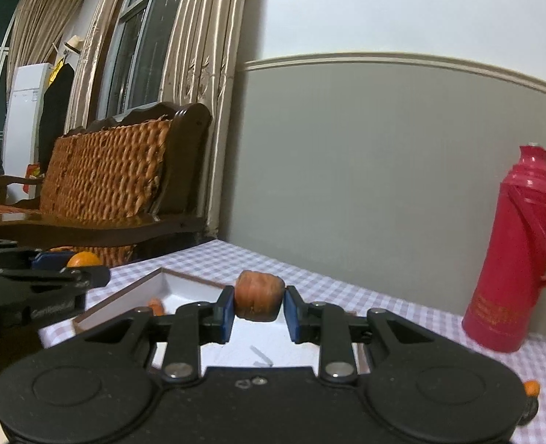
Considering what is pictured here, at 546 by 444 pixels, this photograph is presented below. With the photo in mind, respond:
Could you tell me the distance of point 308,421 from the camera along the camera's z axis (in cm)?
4.1

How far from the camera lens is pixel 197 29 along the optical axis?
739mm

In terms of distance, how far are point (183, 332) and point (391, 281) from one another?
2.002 ft

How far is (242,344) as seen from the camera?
0.344 metres

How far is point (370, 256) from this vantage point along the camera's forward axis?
61.5cm

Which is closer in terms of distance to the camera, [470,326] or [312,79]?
[470,326]

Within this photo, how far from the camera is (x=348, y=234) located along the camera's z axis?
2.101ft

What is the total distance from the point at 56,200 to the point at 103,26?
1411 millimetres

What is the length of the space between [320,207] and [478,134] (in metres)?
0.431

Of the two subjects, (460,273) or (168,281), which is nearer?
(168,281)

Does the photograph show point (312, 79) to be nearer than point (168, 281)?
No

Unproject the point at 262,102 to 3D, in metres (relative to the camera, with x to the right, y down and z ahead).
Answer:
(-0.028, -0.347, 0.739)

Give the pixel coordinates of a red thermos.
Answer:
(511, 250)

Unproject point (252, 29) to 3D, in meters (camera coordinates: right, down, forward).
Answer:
(-0.060, -0.652, 0.757)

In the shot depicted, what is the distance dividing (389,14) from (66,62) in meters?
2.561

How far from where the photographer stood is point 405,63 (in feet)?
1.675

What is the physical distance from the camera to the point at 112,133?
917 millimetres

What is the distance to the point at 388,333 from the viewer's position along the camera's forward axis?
0.073m
